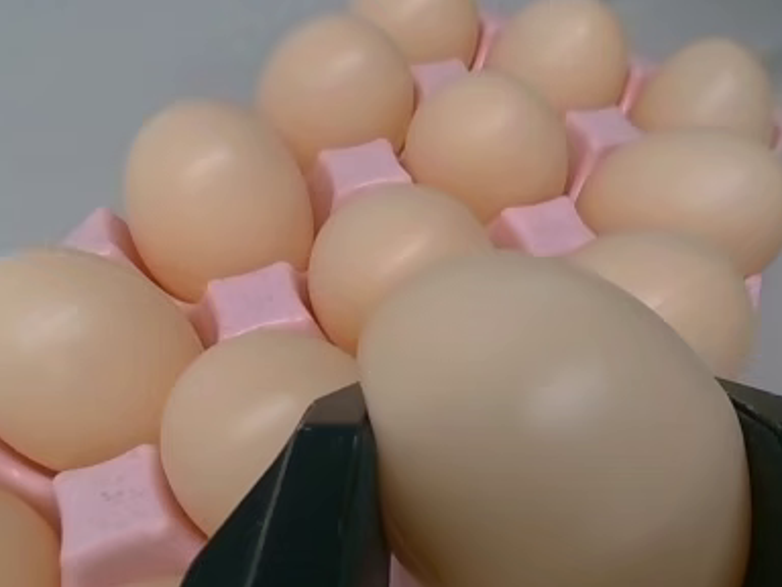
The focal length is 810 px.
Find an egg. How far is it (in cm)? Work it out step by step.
Pixel: (72, 349)
Edges: (15, 449), (111, 262)
Size in pixels = √((111 - 15)² + (449 - 262)²) = 210 px
Physical size ≈ 3.6 cm
Distance = focal length × physical size / size in pixels = 810 × 3.6 / 210 = 13.9 cm
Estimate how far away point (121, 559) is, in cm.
12.1
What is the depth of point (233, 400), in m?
0.120
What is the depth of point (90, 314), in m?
0.135
